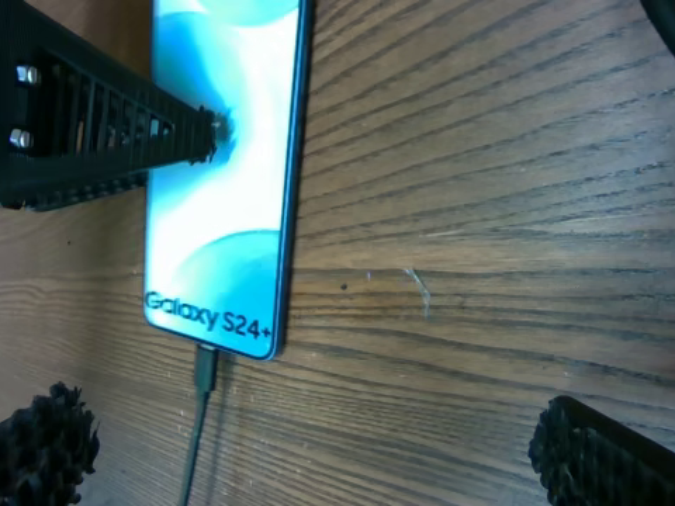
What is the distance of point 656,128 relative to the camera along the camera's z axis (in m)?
0.110

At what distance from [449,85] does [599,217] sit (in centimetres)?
5.9

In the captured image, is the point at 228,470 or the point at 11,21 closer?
the point at 11,21

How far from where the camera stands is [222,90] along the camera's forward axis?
0.637 ft

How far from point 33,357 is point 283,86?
378mm

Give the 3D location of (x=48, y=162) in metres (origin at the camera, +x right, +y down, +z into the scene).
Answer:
(-0.098, -0.031, 0.150)

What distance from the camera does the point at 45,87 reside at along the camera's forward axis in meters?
0.153

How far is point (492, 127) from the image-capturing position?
13.4 centimetres

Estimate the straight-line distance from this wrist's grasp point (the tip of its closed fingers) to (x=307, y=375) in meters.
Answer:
0.096

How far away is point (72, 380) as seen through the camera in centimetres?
34.9

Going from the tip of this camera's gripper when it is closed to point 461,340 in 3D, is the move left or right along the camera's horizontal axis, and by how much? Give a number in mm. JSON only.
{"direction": "right", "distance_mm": 42}

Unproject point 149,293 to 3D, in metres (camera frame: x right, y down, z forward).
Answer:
(-0.100, 0.021, 0.239)

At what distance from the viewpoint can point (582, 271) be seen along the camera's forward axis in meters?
0.123

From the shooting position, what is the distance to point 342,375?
0.177 m

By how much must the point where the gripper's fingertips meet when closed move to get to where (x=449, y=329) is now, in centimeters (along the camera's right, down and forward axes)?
(3.9, -1.0, 5.3)

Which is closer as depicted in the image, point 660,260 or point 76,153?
point 660,260

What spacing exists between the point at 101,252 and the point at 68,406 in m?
0.241

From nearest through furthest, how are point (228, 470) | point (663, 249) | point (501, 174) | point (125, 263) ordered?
point (663, 249) < point (501, 174) < point (228, 470) < point (125, 263)

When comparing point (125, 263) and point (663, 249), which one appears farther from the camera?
point (125, 263)

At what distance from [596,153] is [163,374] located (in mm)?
239

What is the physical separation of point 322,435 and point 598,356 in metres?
0.109

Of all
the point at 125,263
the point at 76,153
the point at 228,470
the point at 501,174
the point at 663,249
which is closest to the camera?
the point at 663,249

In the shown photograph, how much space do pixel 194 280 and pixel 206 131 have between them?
0.234 ft

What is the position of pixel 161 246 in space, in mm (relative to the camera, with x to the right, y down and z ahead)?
(-90, -3, 230)

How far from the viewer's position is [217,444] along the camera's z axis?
0.233 meters

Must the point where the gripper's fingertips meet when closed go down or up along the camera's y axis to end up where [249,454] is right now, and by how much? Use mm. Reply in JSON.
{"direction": "down", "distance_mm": 62}

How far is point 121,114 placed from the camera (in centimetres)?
16.5
